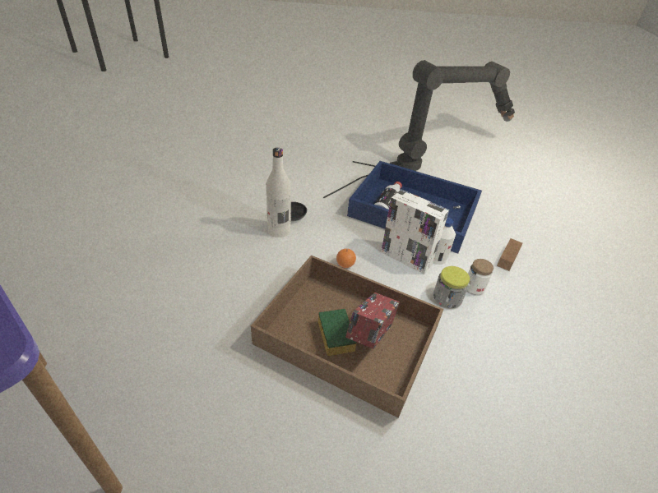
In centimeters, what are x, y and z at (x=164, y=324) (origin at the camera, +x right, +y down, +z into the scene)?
(-43.2, 20.4, 113.9)

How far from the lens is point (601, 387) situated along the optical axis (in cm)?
107.7

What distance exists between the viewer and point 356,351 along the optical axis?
110.9cm

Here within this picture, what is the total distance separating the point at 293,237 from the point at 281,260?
113 millimetres

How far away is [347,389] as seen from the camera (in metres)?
1.015

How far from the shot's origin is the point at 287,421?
3.158 ft

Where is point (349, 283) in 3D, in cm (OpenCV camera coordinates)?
(6.0, 10.5, 124.4)

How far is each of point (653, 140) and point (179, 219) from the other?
2.278m

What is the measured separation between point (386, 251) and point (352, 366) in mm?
437

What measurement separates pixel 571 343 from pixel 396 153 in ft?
3.455

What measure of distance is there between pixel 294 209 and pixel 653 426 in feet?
3.798

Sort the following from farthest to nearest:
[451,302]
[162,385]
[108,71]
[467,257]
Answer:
[108,71] → [467,257] → [451,302] → [162,385]

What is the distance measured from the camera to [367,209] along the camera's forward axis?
4.867 ft

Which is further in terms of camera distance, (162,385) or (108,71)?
(108,71)

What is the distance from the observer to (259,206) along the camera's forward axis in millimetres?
1550

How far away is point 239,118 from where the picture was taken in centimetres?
206.1

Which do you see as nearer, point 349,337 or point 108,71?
point 349,337

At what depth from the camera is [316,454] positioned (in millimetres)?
911

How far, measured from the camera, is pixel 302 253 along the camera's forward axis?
137.8 centimetres

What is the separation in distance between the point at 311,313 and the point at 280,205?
36.1cm

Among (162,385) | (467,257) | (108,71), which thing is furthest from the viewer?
(108,71)

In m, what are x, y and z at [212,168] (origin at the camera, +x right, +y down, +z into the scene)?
(-0.461, -0.311, 1.722)

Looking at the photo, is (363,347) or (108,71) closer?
(363,347)
